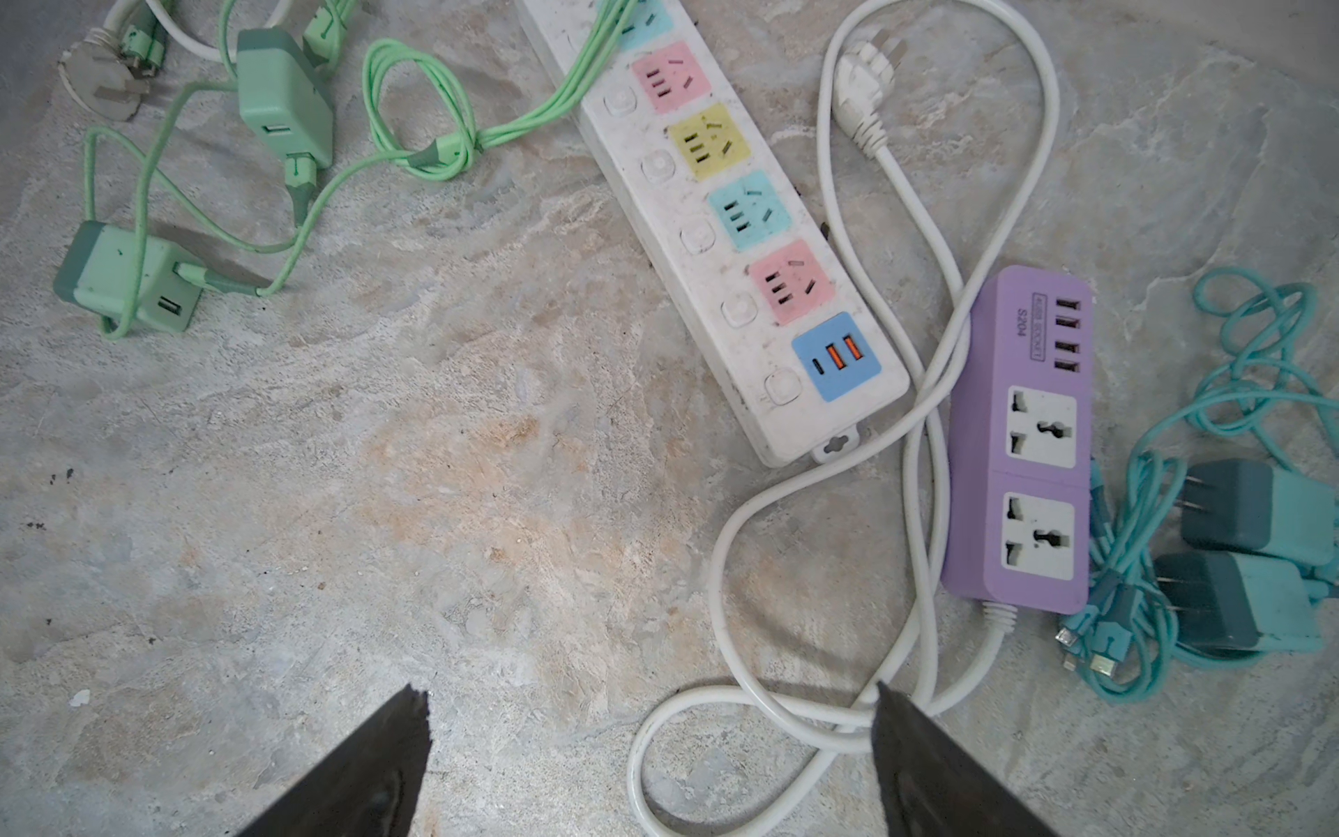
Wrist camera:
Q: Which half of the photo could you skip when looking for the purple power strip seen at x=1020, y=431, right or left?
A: left
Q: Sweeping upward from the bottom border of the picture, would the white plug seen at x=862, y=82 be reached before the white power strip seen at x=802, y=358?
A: no
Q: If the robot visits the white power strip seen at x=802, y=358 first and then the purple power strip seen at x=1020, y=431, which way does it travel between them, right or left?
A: right
